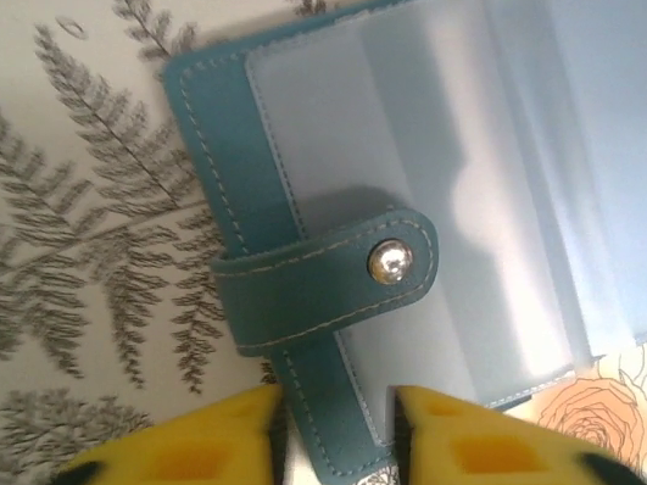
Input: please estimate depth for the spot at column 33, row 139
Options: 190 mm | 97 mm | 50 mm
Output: 97 mm
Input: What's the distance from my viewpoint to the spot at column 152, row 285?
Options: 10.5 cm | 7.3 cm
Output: 10.5 cm
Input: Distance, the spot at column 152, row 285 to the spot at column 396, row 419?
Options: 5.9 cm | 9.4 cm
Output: 5.9 cm
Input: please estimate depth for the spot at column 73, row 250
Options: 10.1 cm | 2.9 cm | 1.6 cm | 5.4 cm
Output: 10.1 cm
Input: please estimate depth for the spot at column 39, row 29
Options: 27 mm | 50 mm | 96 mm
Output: 96 mm
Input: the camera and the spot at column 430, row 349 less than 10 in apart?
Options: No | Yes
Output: Yes
